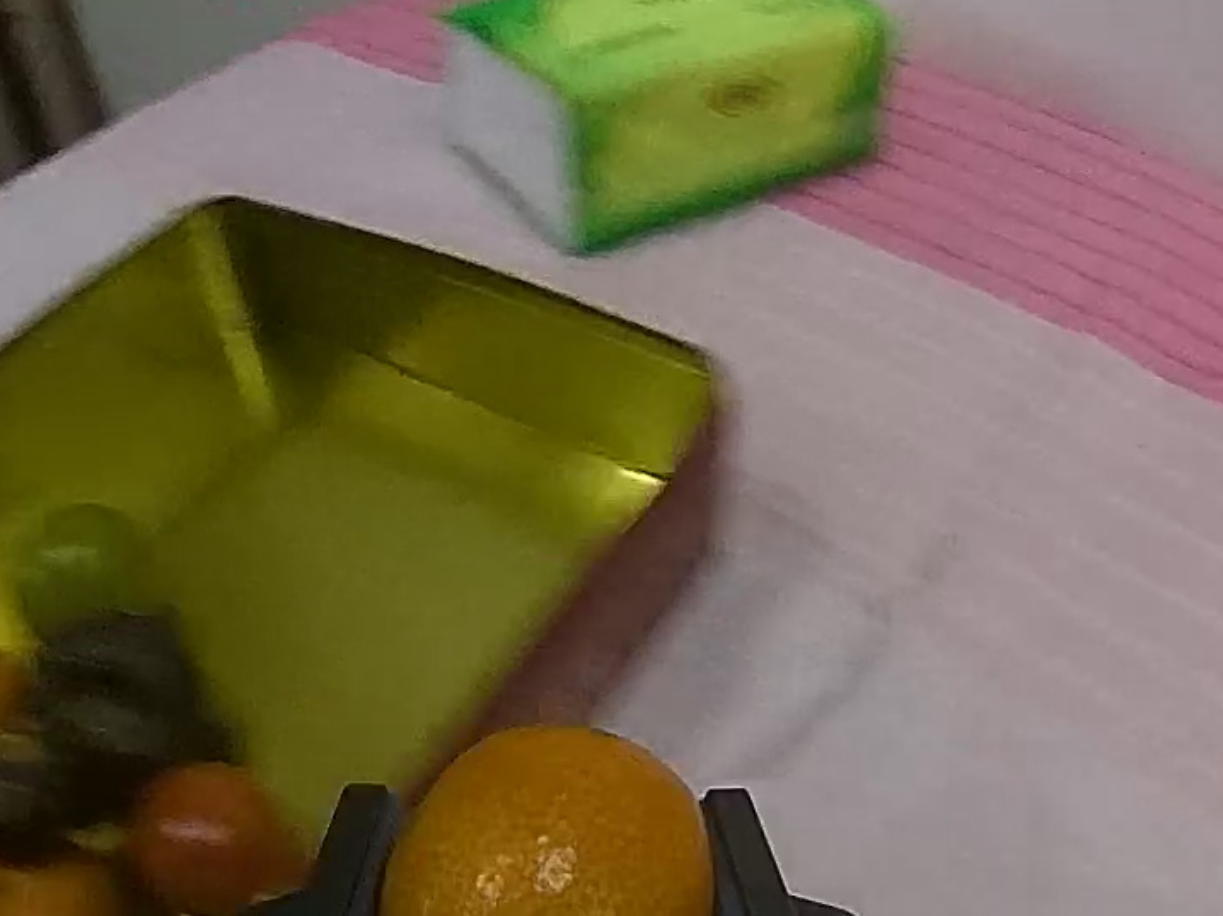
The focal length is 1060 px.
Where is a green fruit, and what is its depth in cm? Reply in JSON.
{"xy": [86, 562], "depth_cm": 22.2}
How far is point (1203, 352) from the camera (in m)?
0.281
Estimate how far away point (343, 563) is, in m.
0.254
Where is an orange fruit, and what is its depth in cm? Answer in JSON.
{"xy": [550, 884], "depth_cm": 9.5}
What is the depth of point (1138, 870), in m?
0.183
